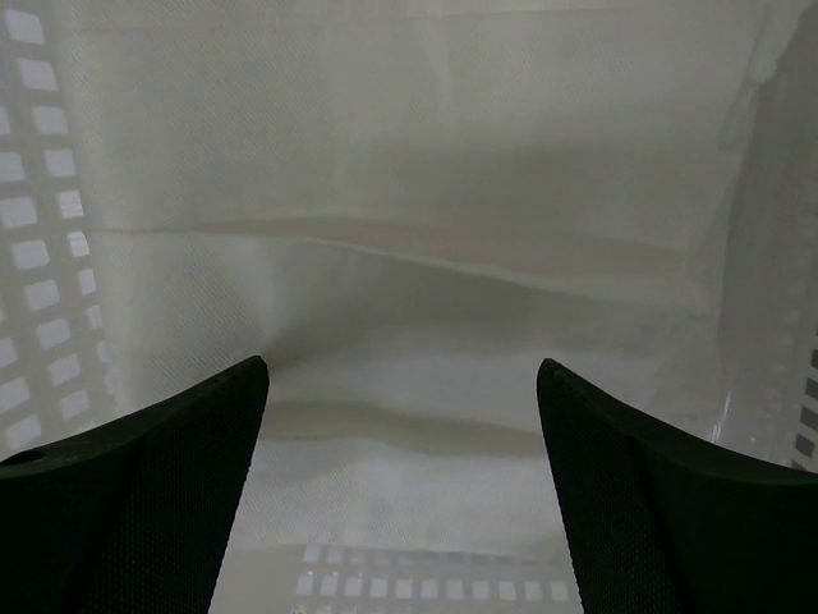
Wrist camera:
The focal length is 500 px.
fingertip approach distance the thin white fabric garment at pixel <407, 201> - 4 centimeters
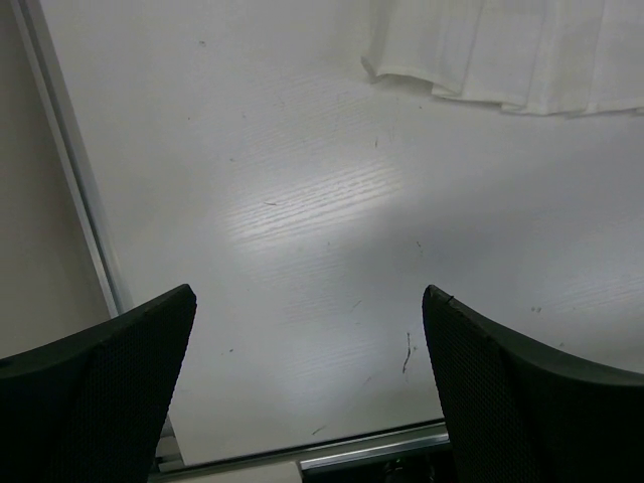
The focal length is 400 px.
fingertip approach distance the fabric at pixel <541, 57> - 26 centimeters
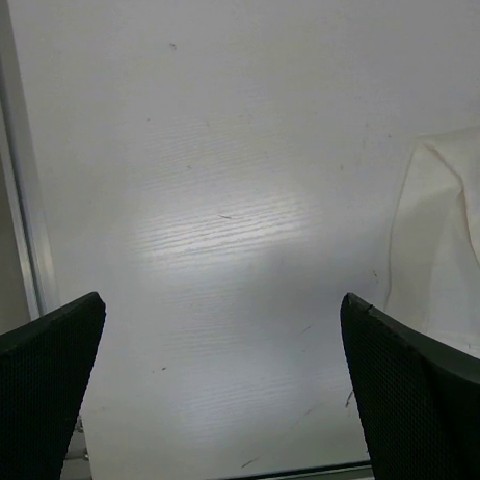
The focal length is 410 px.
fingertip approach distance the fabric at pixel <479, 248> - 15 centimeters
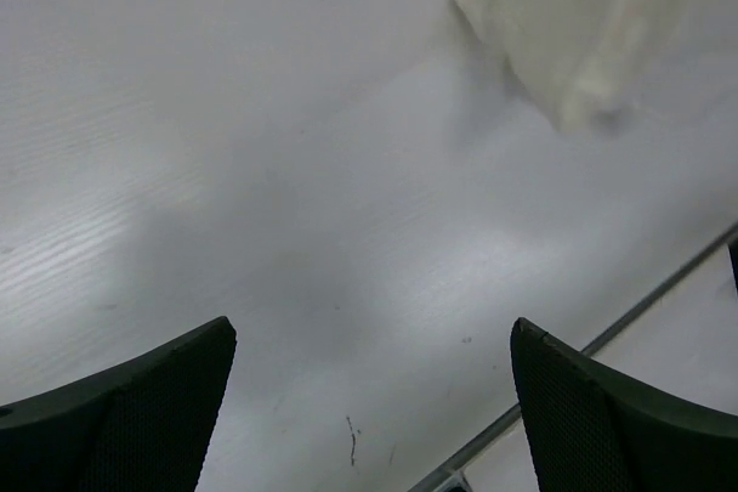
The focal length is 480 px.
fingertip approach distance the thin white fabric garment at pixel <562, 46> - 33 centimeters
